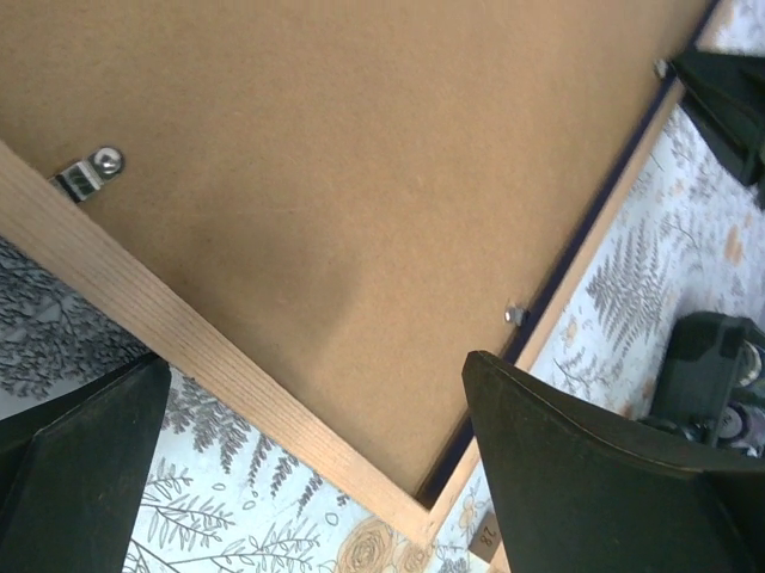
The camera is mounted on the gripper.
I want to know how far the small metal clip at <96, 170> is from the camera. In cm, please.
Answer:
It's about 12.7cm away.
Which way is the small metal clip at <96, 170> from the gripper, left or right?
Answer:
Left, no doubt.
